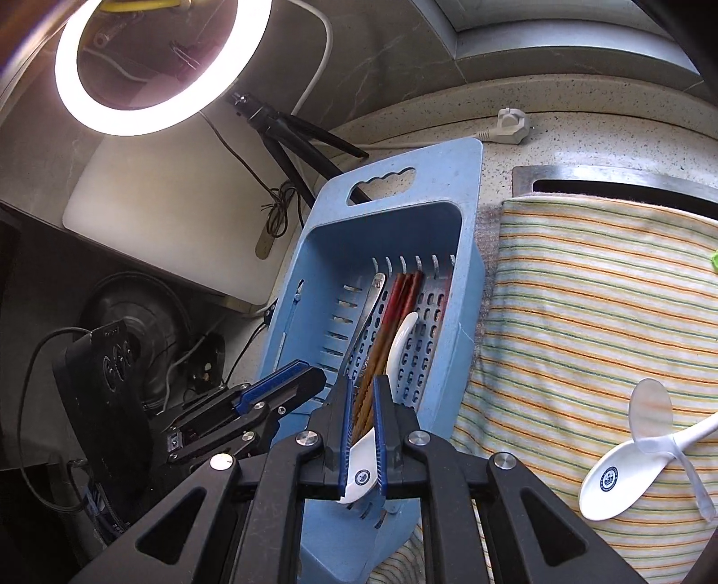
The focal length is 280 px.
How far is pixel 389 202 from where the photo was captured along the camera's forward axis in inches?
7.51

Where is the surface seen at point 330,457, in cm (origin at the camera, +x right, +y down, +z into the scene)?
(-0.9, 4.3, 7.4)

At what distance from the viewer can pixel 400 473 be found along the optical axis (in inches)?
2.69

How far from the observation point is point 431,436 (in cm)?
7.9

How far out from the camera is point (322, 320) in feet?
0.91

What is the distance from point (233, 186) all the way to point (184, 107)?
16.0 cm

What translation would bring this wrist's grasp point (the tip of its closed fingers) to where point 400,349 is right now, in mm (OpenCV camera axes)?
(30, -7, 85)

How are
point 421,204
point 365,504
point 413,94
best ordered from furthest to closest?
point 413,94
point 365,504
point 421,204

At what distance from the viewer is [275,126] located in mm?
233

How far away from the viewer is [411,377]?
217mm

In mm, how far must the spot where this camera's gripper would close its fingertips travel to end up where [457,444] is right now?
98

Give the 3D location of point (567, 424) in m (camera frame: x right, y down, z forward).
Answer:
(0.119, 0.064, 0.116)

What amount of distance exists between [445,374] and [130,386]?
174 mm

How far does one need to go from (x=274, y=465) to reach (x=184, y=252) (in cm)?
34.3

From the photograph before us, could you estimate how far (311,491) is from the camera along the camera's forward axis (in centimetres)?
6.5

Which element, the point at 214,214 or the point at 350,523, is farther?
the point at 214,214

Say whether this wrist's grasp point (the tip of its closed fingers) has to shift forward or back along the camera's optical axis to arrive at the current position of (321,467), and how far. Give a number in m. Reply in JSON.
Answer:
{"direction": "back", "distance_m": 0.059}

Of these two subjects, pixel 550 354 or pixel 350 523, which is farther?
pixel 350 523

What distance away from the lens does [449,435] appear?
17.2 cm

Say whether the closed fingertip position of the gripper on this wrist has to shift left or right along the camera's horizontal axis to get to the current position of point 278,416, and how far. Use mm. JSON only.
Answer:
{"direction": "left", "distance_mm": 49}

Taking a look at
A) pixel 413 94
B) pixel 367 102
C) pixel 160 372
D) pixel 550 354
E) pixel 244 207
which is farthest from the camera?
pixel 160 372

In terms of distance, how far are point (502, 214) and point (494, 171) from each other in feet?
0.29

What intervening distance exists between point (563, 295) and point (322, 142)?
34.2 cm

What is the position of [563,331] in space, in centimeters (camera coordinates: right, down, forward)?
(12.2, 1.2, 13.3)

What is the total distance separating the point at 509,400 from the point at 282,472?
0.14 meters

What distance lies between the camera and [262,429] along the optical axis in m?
0.13

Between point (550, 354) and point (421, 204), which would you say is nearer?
point (550, 354)
